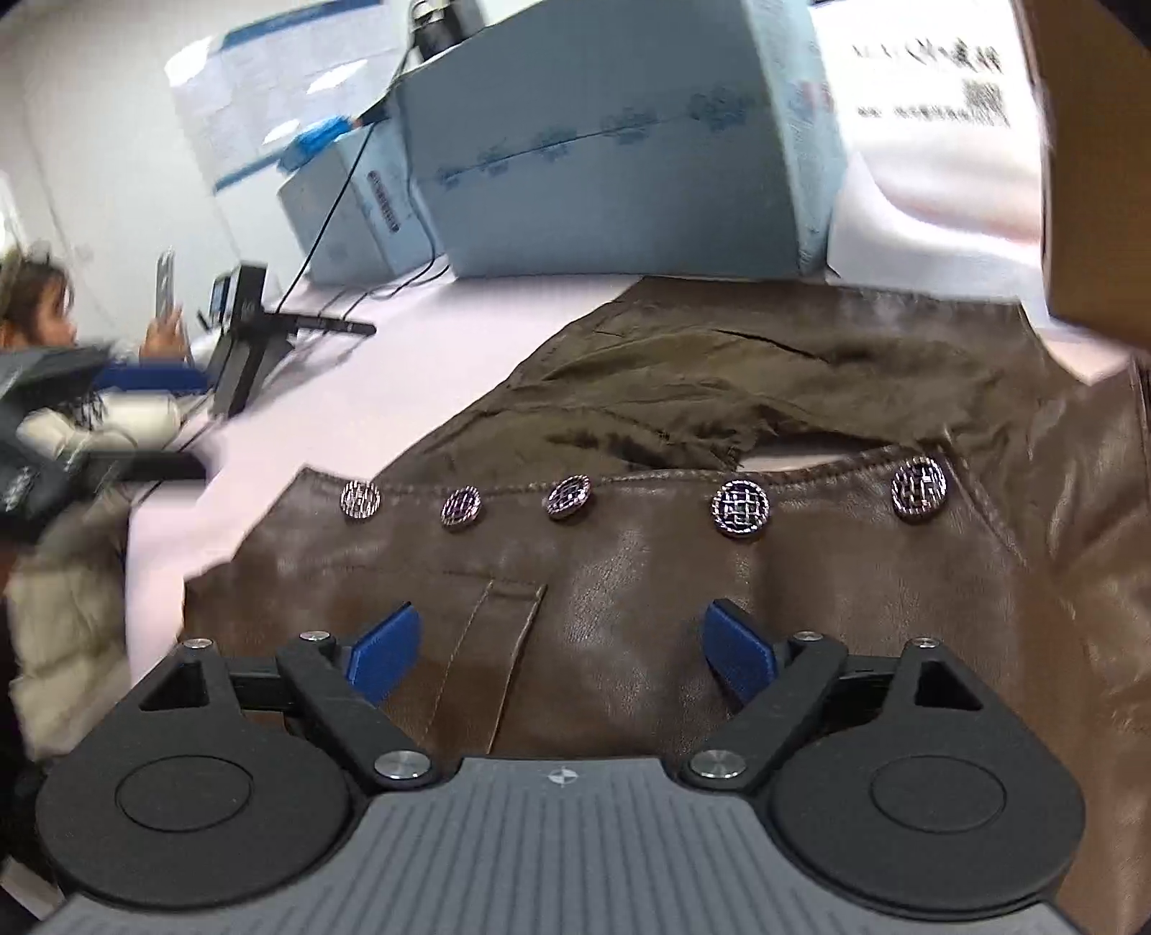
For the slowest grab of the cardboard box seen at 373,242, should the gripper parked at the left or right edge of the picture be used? right
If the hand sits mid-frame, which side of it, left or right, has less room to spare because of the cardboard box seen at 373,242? left
